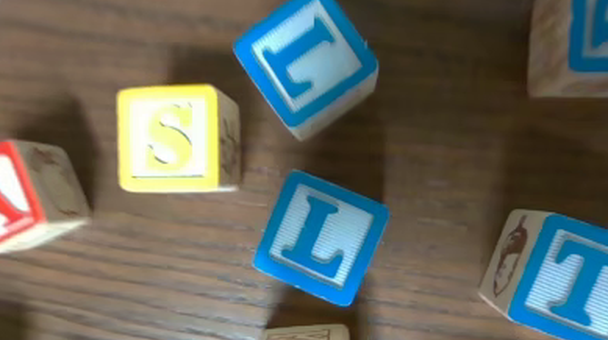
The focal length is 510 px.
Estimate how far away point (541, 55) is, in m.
0.144
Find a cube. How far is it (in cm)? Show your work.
Location: (307, 58)
Edge pixels: (264, 94), (354, 29)
Apparent span = √((354 − 264)² + (94 − 29)²) = 111 px
Real span ≈ 3.0 cm
Distance = focal length × real span ÷ apparent span = 510 × 3.0 ÷ 111 = 13.8 cm
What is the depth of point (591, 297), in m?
0.128
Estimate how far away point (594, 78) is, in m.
0.131
